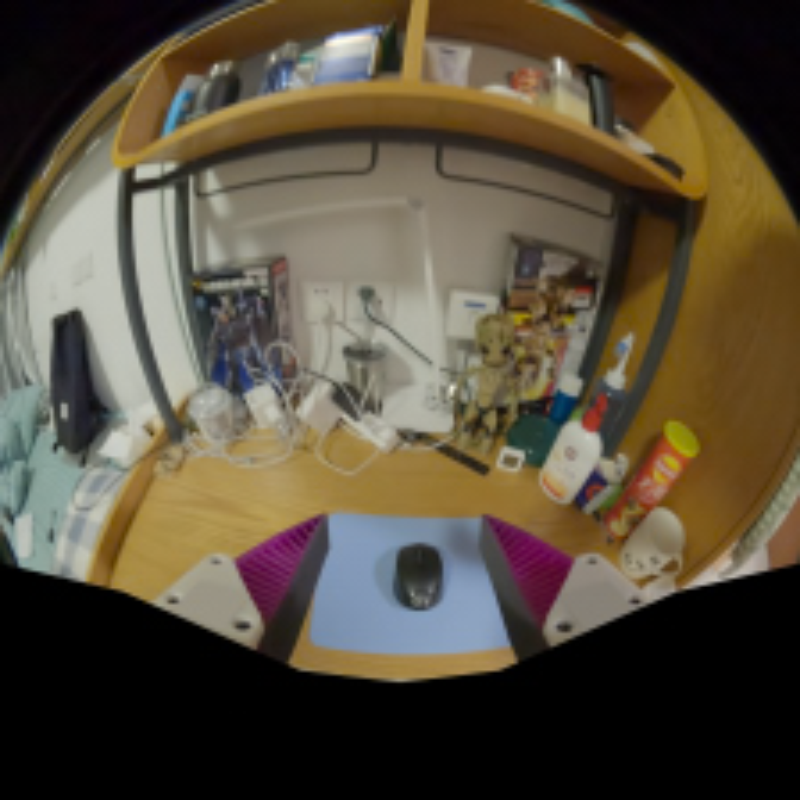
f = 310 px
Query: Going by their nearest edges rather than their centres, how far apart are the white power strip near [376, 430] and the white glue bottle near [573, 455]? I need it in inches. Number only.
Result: 9.9
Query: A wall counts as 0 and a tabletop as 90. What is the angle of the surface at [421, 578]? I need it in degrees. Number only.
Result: 86
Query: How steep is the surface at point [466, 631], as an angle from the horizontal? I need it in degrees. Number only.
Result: 0
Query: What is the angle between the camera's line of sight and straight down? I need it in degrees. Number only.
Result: 53
